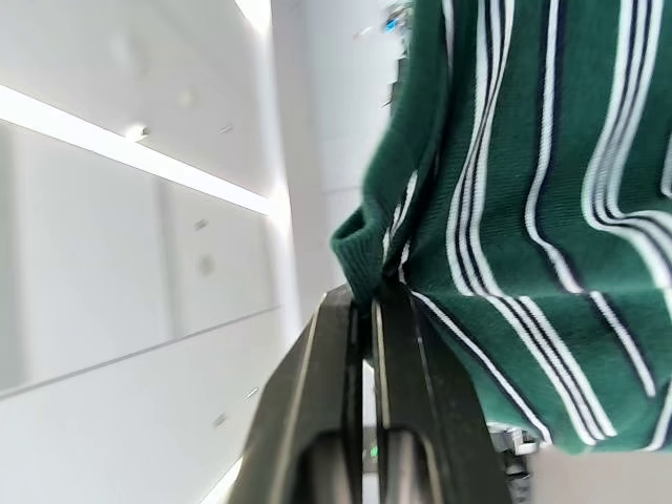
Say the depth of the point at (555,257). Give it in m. approx. 0.092 metres
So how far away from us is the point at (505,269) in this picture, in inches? approx. 3.7 inches
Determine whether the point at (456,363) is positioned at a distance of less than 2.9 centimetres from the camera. no
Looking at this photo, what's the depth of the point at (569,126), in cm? approx. 8.8 centimetres
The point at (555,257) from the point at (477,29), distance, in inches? approx. 2.6 inches
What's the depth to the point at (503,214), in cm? approx. 9.3 centimetres
